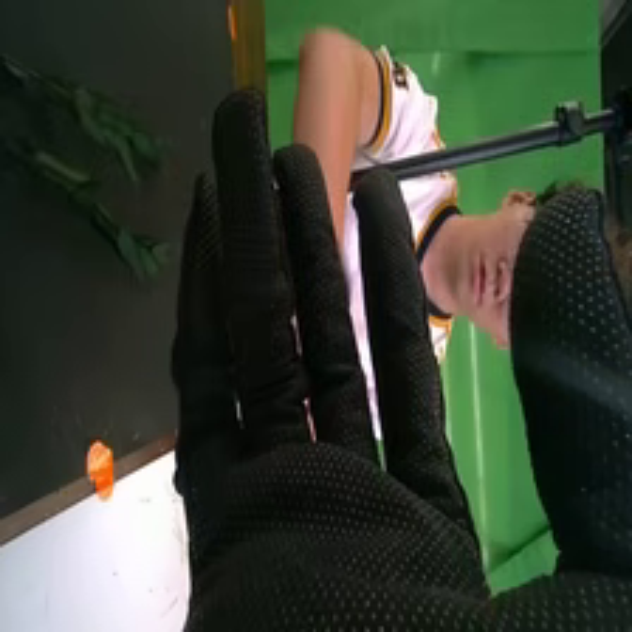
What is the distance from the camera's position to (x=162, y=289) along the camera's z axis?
256 mm

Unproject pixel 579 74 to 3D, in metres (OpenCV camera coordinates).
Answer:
(1.187, -0.612, 1.438)

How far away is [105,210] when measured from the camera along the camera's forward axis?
0.20 m

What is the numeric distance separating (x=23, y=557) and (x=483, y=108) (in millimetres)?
1736

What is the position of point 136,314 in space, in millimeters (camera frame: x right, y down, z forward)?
(-131, 0, 228)

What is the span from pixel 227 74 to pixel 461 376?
1.31 m

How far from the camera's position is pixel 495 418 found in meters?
1.38

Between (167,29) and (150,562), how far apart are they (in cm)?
24.6

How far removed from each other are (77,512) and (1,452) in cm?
4.4

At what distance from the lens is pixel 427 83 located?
5.107 ft

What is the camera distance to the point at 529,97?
146.3cm

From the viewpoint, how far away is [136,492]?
222 mm

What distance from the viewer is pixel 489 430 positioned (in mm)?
1384

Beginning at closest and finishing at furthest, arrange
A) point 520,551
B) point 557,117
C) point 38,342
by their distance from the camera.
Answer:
point 38,342
point 557,117
point 520,551

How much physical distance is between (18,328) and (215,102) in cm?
24.8

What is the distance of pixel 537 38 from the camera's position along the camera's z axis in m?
1.46

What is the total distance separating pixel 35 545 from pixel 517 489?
159.4 cm

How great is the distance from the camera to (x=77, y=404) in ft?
0.59

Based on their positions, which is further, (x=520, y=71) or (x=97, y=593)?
(x=520, y=71)

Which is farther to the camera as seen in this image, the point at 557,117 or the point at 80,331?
the point at 557,117

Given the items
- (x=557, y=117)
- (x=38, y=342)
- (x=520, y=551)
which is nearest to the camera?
(x=38, y=342)

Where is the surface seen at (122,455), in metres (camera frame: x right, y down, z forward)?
(-0.131, 0.053, 0.211)

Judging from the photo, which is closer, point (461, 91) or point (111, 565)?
point (111, 565)
